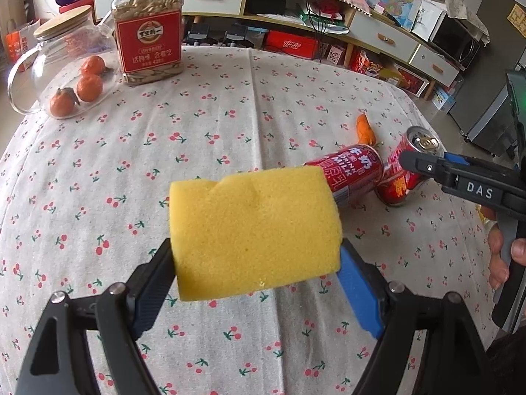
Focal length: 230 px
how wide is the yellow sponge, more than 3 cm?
yep
